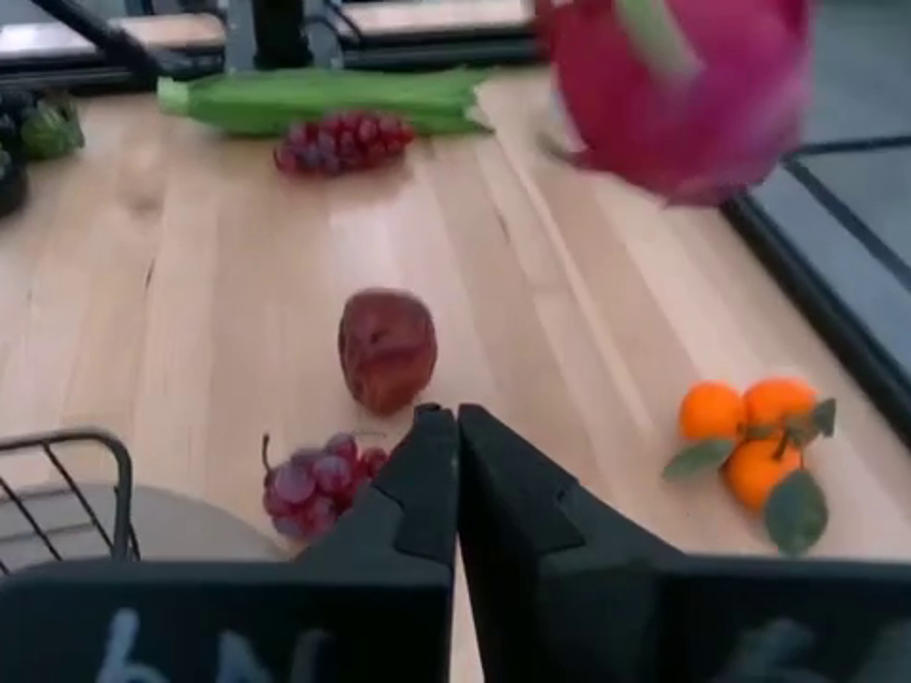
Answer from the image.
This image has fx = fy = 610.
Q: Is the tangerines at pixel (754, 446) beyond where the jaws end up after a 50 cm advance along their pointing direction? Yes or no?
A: No.
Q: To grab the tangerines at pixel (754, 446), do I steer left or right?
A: right
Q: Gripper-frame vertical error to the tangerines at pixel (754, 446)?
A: Down: 12.6 cm.
